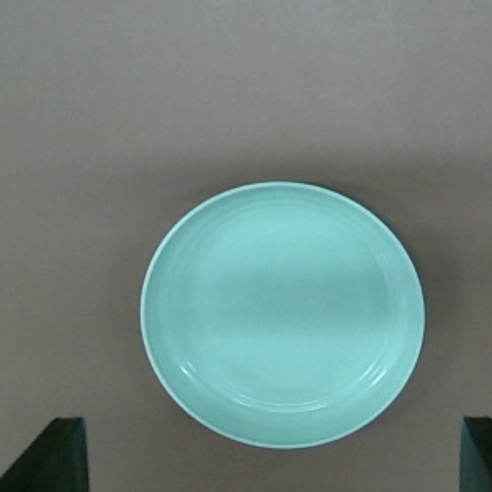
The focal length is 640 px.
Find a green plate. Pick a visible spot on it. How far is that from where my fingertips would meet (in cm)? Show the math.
Where the fingertips would meet: at (275, 431), depth ≈ 16.4 cm
Green plate: at (283, 299), depth ≈ 46.2 cm
Forward = object depth - fingertip depth = 46.2 - 16.4 = 29.8 cm
Right of the fingertips ≈ -1.3 cm
Down from the fingertips ≈ 1.7 cm
Straight-line distance = √(forward² + right² + down²) = √(29.8² + (-1.3)² + 1.7²) = 29.9 cm
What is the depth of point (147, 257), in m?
0.46
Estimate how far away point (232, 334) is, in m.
0.47
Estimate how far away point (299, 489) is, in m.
0.49
